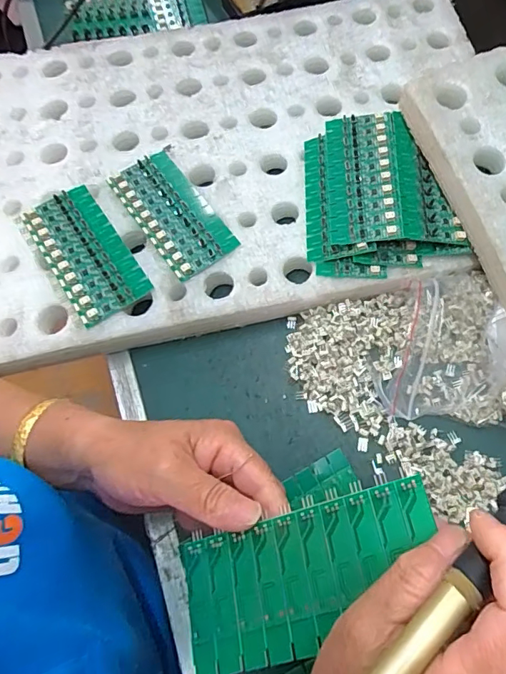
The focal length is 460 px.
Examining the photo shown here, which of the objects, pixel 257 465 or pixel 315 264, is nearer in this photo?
pixel 257 465

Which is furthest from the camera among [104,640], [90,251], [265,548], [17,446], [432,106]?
[90,251]

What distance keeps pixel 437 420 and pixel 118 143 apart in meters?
0.410

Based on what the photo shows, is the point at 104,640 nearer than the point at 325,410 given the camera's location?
Yes

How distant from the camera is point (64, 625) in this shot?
26.8cm

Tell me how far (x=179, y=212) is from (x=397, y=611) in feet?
1.190

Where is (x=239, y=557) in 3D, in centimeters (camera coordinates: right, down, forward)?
(-0.4, 11.7, 26.1)

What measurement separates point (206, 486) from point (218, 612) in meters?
0.062

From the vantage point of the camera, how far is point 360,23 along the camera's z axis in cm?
49.8

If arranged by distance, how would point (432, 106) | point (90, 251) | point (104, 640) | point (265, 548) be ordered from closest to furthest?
point (265, 548) < point (104, 640) < point (432, 106) < point (90, 251)

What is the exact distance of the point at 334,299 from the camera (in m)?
0.410

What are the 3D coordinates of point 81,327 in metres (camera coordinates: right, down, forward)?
(-0.137, -0.011, 0.418)

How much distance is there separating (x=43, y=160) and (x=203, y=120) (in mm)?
163

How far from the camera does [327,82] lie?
47.6cm

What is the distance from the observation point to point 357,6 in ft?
1.662

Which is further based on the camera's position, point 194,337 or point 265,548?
point 194,337

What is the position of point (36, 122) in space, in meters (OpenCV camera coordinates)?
(-0.217, -0.225, 0.512)

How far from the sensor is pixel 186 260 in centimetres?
41.9

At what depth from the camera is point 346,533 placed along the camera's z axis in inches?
9.21

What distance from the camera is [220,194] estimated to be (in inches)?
17.58

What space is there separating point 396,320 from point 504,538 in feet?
0.830

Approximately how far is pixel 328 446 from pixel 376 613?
0.198 metres

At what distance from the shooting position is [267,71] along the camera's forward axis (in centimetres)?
49.6
